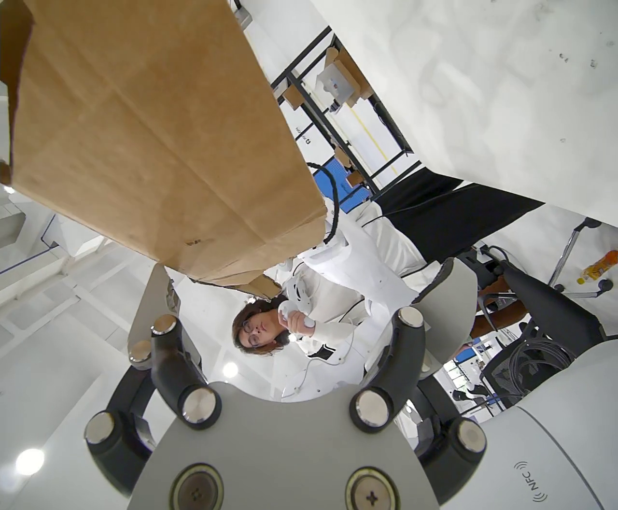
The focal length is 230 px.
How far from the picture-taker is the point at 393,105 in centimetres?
41.3

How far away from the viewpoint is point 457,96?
0.254 m

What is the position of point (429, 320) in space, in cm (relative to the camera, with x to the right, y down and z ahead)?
(5.1, 2.9, 8.5)

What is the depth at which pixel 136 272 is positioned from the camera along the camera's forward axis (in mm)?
4071

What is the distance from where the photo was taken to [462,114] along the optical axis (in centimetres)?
26.9

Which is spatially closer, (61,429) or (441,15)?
(441,15)

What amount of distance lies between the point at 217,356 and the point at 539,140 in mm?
4643

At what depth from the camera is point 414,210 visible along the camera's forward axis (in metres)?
0.721

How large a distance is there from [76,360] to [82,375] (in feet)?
0.773

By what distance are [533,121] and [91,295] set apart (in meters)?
4.810

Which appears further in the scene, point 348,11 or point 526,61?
point 348,11

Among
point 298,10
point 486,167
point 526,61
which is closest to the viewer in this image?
point 526,61

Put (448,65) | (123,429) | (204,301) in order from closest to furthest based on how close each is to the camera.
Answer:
1. (123,429)
2. (448,65)
3. (204,301)

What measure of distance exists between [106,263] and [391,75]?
191.90 inches

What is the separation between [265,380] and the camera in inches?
169.27

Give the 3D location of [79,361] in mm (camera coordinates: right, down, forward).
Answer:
(-3002, 1644, 3112)

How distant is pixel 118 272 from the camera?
3923 millimetres

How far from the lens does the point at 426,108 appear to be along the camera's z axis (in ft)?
1.079

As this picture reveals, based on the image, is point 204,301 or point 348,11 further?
point 204,301

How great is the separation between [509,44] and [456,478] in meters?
0.275

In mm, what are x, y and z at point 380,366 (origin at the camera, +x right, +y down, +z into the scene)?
(26, 37, 69)

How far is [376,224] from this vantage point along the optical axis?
0.712 metres

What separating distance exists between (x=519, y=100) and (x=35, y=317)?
491.7cm
